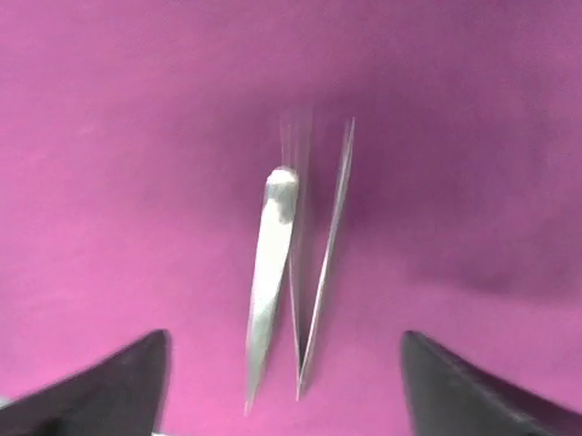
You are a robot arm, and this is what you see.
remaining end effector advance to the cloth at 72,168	0.067 m
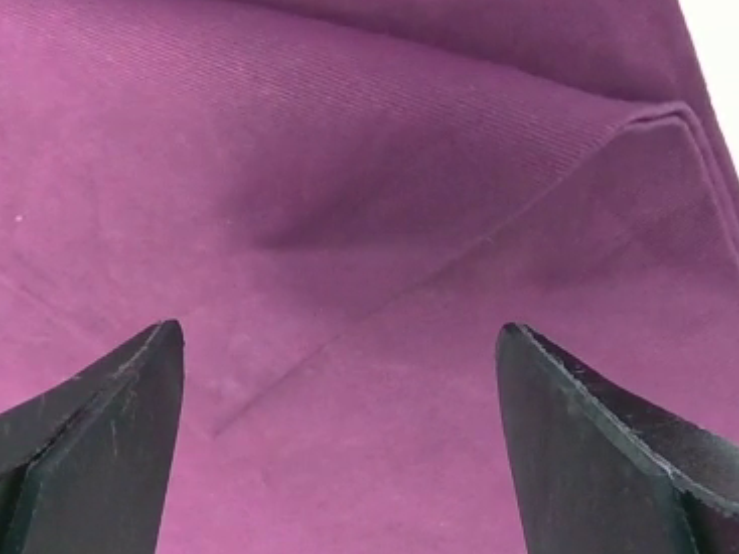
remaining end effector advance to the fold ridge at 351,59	0.045 m
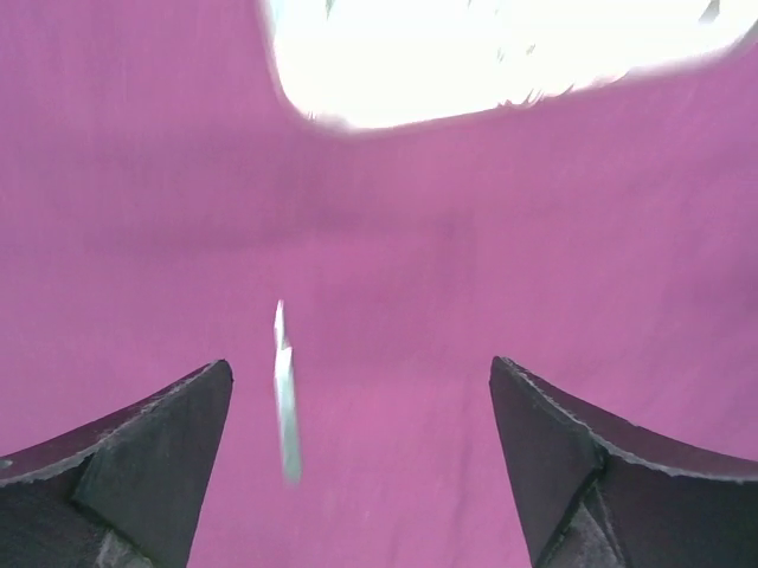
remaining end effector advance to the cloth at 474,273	0.103 m
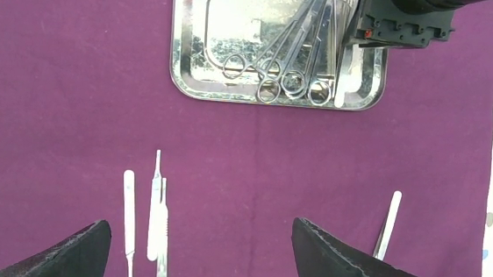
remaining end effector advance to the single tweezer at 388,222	0.142 m
